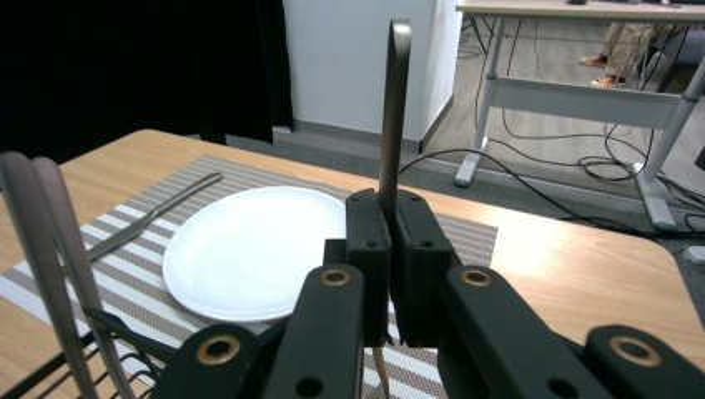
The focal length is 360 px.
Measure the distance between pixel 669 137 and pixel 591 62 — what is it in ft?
6.83

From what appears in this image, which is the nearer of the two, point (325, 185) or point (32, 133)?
point (325, 185)

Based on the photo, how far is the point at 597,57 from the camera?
319.7 cm

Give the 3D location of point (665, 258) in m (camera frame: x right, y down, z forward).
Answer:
(0.323, 0.061, 0.369)

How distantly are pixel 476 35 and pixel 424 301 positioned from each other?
453.2 cm

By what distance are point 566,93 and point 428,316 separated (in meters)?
1.83

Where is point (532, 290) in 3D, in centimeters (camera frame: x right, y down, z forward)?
(17.0, 8.5, 33.7)

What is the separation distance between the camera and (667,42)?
2.61 m

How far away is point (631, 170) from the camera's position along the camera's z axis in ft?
5.56

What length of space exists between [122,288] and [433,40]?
5.280 ft

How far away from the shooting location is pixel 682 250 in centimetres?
128.4

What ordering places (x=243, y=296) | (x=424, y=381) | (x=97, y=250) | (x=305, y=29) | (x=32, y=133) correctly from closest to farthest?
(x=424, y=381) < (x=243, y=296) < (x=97, y=250) < (x=32, y=133) < (x=305, y=29)

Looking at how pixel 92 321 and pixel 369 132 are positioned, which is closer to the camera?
pixel 92 321

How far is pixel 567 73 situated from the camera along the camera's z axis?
2.96m

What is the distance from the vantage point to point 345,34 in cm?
171.5

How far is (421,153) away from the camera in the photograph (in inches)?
74.35

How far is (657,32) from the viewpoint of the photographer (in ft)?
8.71
